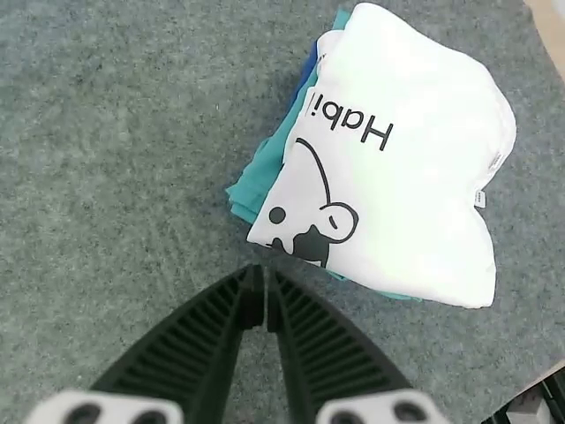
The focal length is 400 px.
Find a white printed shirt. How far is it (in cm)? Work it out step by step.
Pixel: (397, 159)
Edge pixels: (363, 285), (454, 50)
Span in pixels = sqrt((454 - 363)^2 + (285 - 50)^2) = 252 px
Actual span: about 16.6 cm
Depth = focal length * actual span / span in pixels = 400 * 16.6 / 252 = 26.3 cm
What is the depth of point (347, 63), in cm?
26.0
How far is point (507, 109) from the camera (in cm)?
28.0
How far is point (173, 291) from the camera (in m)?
0.272
